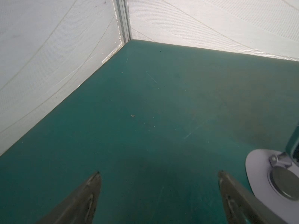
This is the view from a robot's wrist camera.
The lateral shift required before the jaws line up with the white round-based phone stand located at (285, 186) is 148 millimetres to the right.
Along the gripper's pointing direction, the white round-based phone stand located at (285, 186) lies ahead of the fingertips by 30 millimetres.
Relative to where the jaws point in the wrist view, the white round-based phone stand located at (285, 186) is 56 millimetres down.
